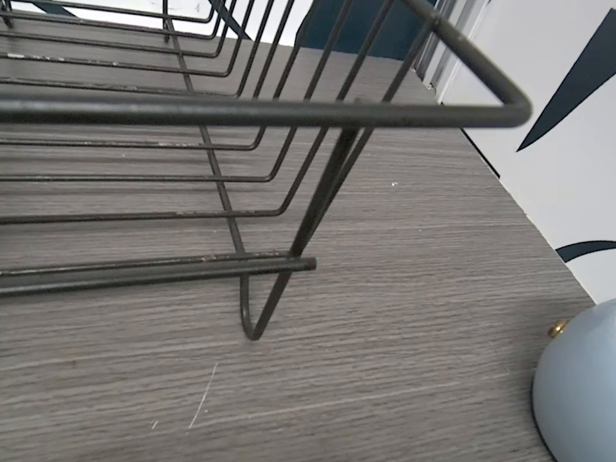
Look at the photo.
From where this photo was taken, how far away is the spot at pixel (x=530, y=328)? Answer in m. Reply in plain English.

Its depth is about 0.237m.

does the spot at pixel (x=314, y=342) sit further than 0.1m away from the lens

Yes.

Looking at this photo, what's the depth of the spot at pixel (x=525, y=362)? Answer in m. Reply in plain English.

Around 0.217m.

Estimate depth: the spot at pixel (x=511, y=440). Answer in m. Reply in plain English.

0.183m.

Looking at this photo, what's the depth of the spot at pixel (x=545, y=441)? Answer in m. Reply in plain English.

0.185m from the camera.

